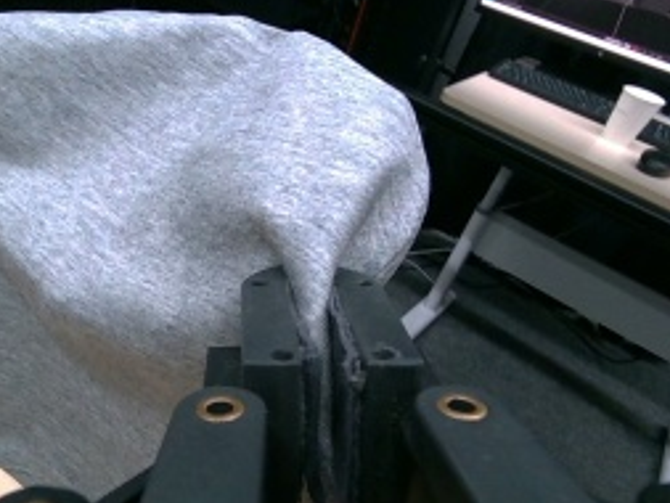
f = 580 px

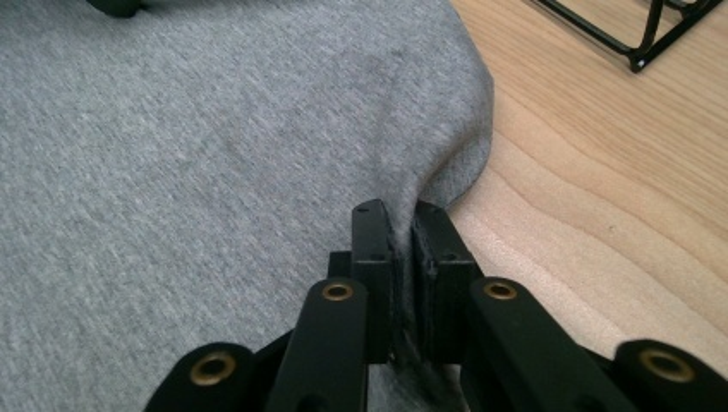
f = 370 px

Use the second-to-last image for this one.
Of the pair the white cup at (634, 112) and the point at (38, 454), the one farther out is the white cup at (634, 112).
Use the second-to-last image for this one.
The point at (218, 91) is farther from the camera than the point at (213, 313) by 4 centimeters.
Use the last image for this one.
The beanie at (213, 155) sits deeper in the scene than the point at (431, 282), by 3 centimeters.
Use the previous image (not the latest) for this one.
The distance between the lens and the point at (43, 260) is 15 centimeters.
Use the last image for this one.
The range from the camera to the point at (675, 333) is 10 centimeters.
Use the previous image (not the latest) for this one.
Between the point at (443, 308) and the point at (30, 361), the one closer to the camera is the point at (30, 361).
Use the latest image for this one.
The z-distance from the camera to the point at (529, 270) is 11 centimeters.
